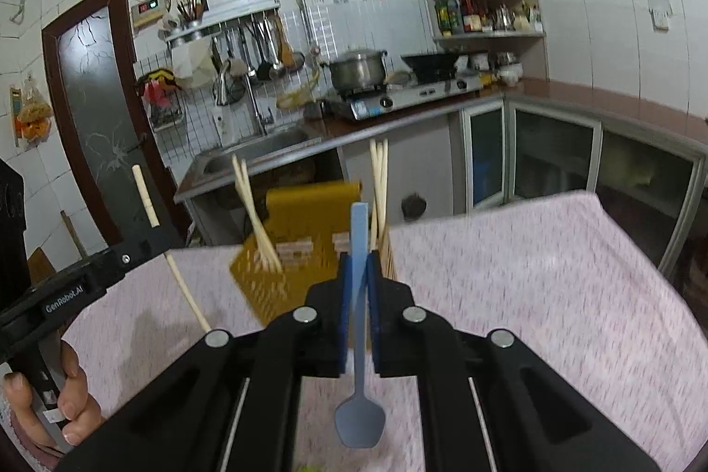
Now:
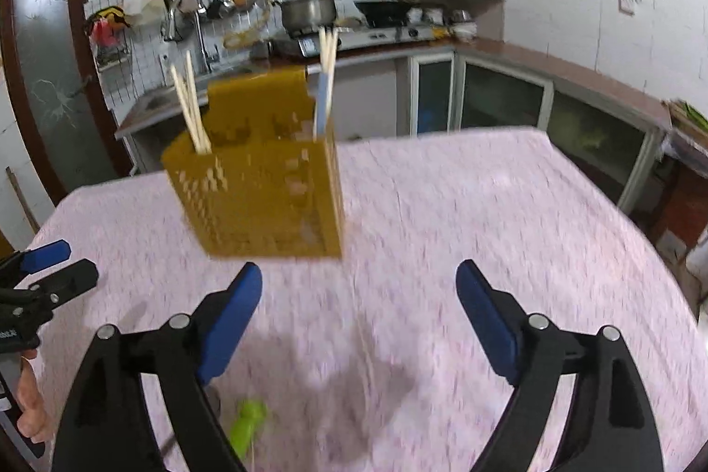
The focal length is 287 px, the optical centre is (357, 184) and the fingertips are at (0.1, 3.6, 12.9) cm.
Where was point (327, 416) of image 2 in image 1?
out of view
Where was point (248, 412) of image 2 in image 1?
out of view
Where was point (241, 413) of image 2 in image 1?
out of view
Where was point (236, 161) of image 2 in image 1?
[299, 278]
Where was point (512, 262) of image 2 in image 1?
[551, 350]
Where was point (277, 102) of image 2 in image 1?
[336, 215]
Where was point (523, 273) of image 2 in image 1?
[560, 360]
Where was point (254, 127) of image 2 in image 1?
[314, 235]
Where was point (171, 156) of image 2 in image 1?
[241, 267]
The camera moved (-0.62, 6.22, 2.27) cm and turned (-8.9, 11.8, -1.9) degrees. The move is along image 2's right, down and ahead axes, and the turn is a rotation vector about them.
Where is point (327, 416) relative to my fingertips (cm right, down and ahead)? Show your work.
Same point in image 1: out of view, so can't triangulate
Estimated depth ≈ 15.1 cm
Right of the camera ≈ -2.1 cm
Down from the camera ≈ 16.2 cm
From the fingertips = (right, down, depth) - fingertips = (-2.1, 16.2, 15.1) - (0.1, 3.6, 12.9) = (-2.2, 12.6, 2.2) cm
Would the fingertips close on that exact spot? no
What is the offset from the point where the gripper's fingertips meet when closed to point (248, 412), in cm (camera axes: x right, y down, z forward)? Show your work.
Same point in image 1: out of view, so can't triangulate
Estimated depth ≈ 14.2 cm
Right of the camera ≈ -7.7 cm
Down from the camera ≈ 15.9 cm
From the fingertips = (right, down, depth) - fingertips = (-7.7, 15.9, 14.2) - (0.1, 3.6, 12.9) = (-7.8, 12.3, 1.3) cm
Would the fingertips close on that exact spot? no
